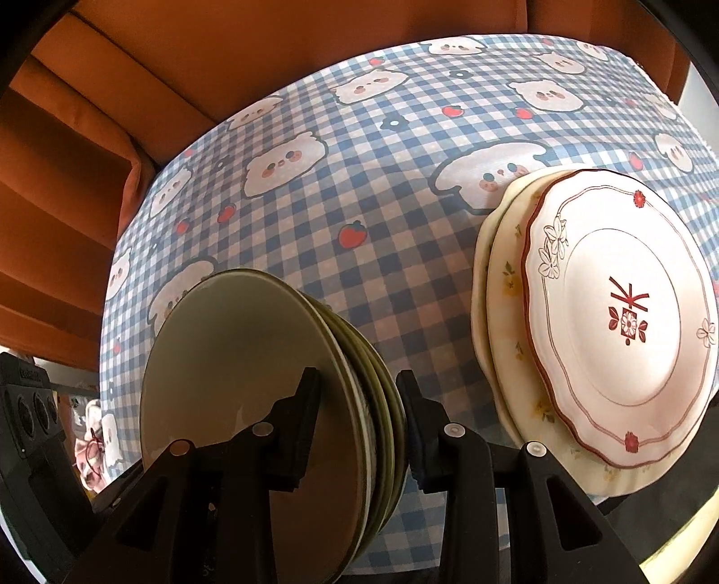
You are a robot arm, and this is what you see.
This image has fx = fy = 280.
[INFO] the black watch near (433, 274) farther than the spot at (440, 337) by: Not in this picture.
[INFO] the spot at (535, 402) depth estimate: 10.2 cm.
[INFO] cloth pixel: (360, 189)
